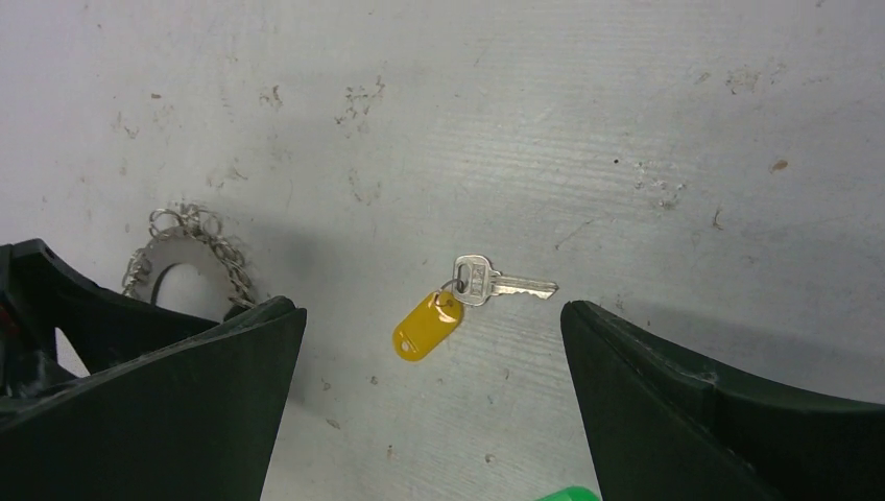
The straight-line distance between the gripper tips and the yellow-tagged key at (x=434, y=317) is 93 millimeters.
